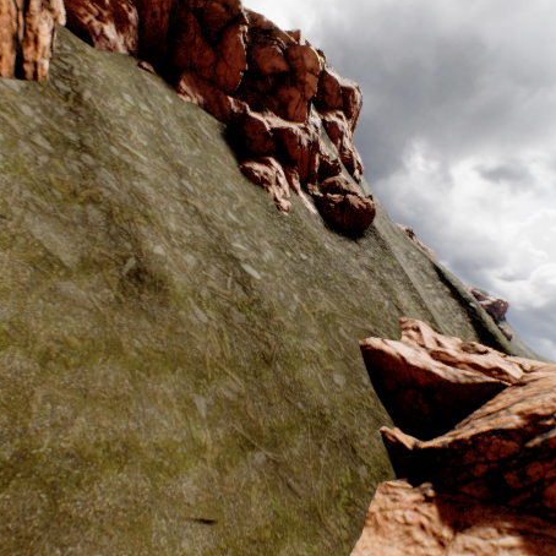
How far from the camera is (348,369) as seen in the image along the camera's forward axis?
2557 cm

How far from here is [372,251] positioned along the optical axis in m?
42.8

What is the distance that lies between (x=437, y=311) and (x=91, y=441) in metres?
51.7

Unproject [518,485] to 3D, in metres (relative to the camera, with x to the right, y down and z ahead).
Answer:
(10.54, 8.99, 17.03)

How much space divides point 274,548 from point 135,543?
18.6ft

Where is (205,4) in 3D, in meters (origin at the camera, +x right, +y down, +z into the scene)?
(-6.68, -25.42, 35.19)

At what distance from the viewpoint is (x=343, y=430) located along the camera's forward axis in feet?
69.4

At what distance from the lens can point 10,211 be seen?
46.8 feet

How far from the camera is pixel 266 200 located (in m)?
34.8

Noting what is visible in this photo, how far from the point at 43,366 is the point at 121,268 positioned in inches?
222

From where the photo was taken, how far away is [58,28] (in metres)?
24.8

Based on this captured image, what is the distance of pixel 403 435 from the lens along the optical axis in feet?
75.1

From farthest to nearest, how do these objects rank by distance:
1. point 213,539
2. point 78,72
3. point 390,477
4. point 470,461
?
point 78,72 → point 390,477 → point 470,461 → point 213,539

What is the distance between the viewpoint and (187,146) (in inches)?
1150

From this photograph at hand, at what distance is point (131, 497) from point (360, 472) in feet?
39.4

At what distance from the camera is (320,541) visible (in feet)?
53.3

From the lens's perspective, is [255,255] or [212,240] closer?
[212,240]

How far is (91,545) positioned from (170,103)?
29.7 meters

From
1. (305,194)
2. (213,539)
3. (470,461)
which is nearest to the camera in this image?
(213,539)

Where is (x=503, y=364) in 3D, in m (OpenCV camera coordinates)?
(16.93, 6.37, 28.62)

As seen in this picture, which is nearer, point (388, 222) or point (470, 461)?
point (470, 461)

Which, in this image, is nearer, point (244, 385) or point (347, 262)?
point (244, 385)

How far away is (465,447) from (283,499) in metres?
9.43
